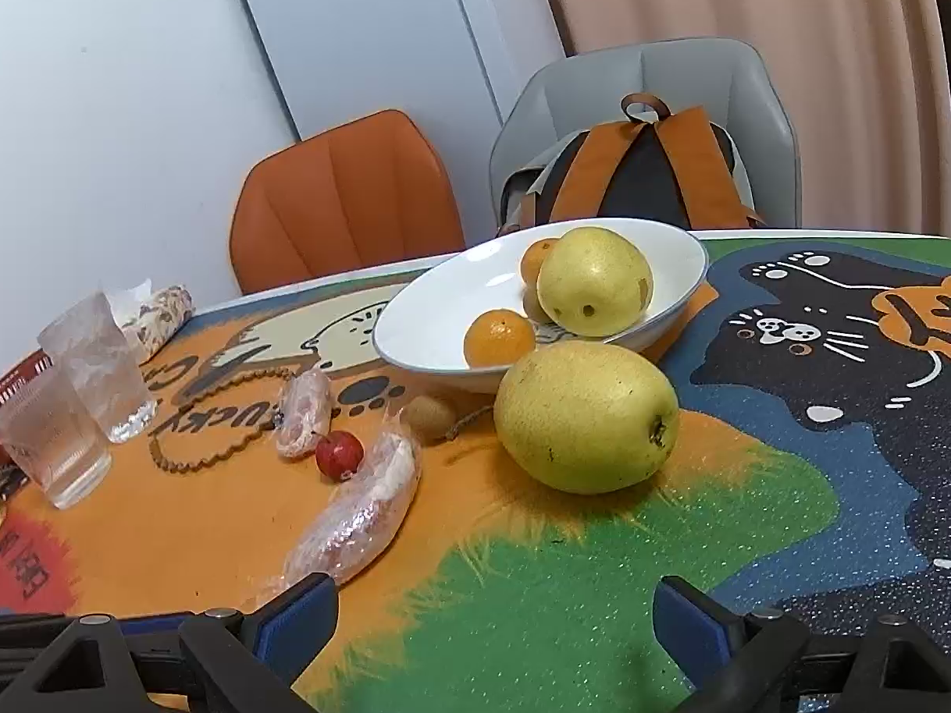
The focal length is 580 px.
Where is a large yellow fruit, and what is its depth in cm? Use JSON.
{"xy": [584, 414], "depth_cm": 21.0}
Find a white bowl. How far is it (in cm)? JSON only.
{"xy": [419, 333], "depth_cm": 37.5}
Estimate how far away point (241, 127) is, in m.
1.073
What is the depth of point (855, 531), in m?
0.187
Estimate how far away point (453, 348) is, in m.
0.377
